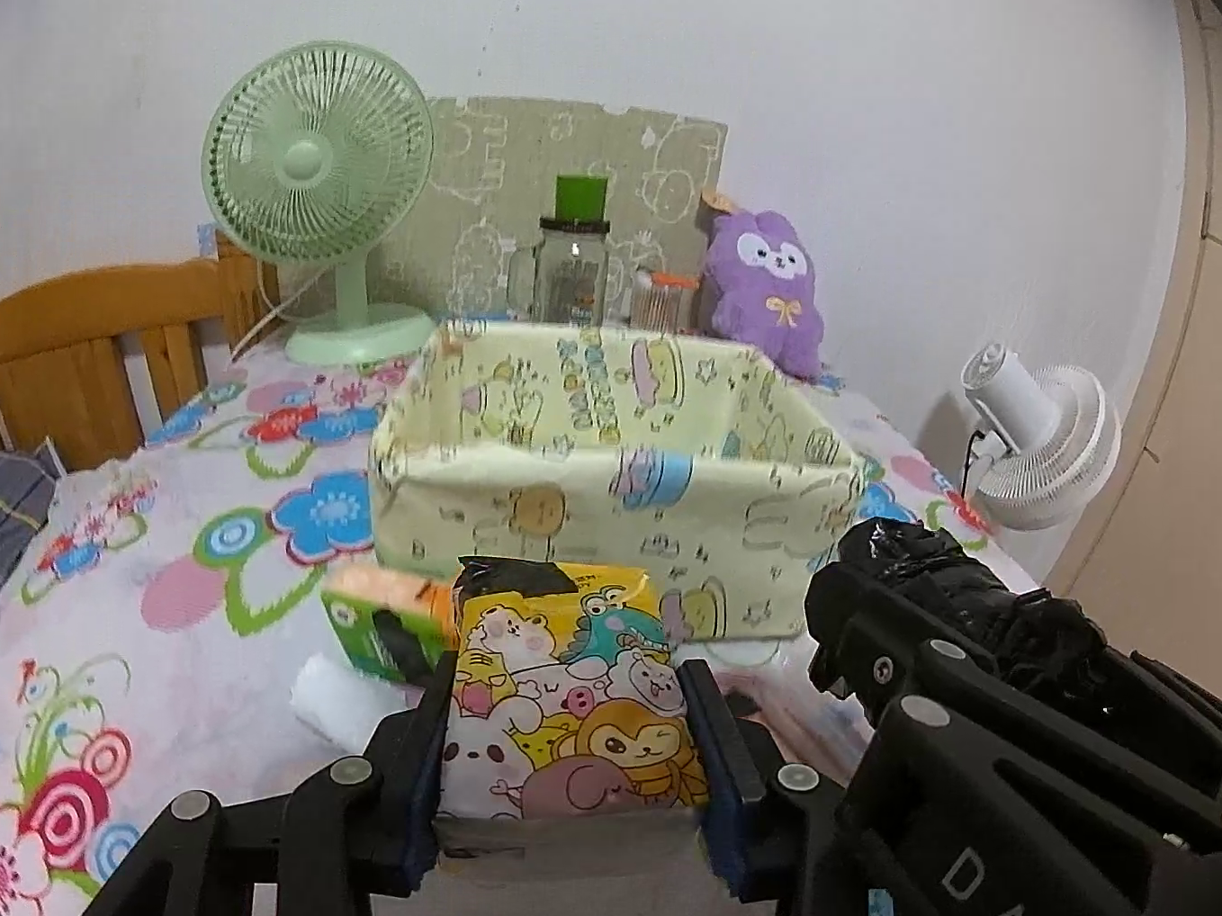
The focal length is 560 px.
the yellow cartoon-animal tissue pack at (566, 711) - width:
4.3 centimetres
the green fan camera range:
34.0 centimetres
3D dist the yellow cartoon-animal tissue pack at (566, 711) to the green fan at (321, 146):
46.7 centimetres
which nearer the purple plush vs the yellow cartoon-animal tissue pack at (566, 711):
the yellow cartoon-animal tissue pack
